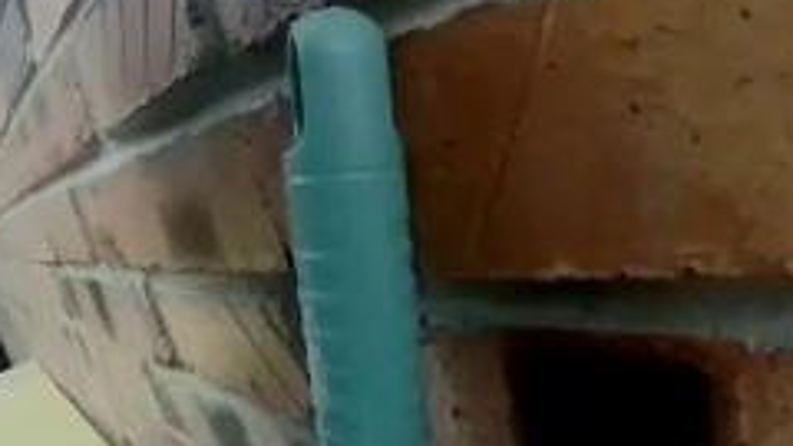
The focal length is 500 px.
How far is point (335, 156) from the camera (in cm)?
9.4
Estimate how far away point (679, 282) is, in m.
0.073
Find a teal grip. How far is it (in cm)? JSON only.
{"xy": [351, 226], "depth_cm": 9.3}
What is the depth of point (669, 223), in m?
0.070
